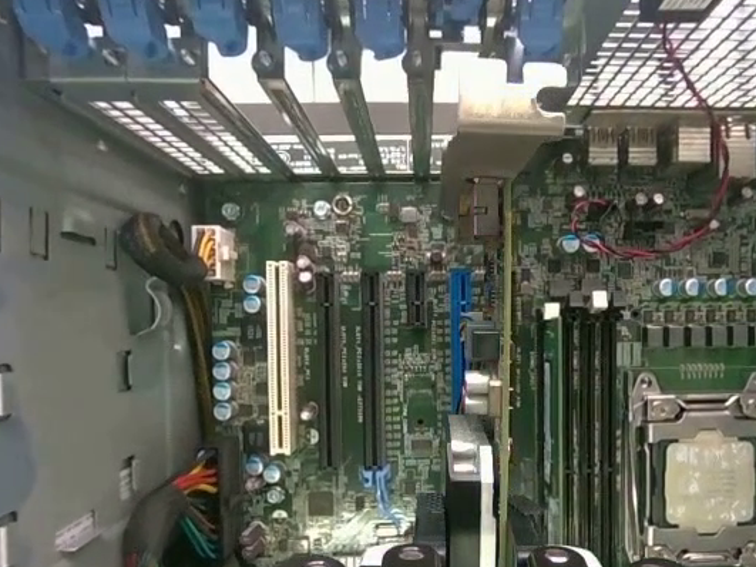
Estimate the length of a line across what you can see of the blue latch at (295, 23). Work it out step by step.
Actual size ≈ 1.2 cm
Opposite edges: (277, 25), (325, 21)
Size in pixels = √((325 - 277)² + (25 - 21)²) = 48 px
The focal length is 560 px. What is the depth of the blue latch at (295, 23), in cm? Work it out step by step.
Depth = focal length · actual size / size in pixels = 560 · 1.2 / 48 = 14.0 cm
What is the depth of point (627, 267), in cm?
26.4
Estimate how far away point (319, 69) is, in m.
0.152
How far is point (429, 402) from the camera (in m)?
0.263
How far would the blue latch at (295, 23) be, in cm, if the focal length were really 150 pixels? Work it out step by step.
Depth = focal length · actual size / size in pixels = 150 · 1.2 / 48 = 3.8 cm
